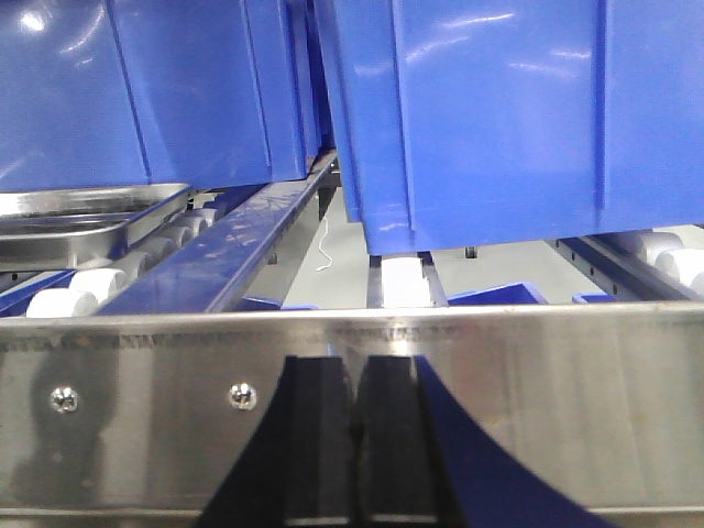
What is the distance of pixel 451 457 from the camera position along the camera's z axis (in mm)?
79

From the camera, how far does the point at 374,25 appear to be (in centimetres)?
27.8

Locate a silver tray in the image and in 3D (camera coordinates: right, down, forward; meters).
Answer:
(76, 215), at (-0.243, -0.027, 0.485)

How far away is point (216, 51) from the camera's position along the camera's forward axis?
1.422ft

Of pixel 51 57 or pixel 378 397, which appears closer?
pixel 378 397

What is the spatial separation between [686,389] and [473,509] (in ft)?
0.52

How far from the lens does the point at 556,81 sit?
0.858 ft

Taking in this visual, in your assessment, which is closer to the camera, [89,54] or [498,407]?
[498,407]

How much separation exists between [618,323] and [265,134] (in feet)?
1.10

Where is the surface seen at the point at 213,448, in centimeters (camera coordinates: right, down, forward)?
(-4.7, 7.0, 18.8)

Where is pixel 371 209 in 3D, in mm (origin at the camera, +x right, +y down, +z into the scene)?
(11, -20, 297)

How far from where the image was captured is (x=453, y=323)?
185 millimetres

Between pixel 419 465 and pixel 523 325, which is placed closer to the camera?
pixel 419 465

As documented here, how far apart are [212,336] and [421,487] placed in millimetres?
126

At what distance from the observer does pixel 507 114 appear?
0.863ft

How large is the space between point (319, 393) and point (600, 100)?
23.4 centimetres

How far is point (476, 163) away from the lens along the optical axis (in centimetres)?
27.8

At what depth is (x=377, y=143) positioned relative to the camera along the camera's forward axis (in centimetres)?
28.1
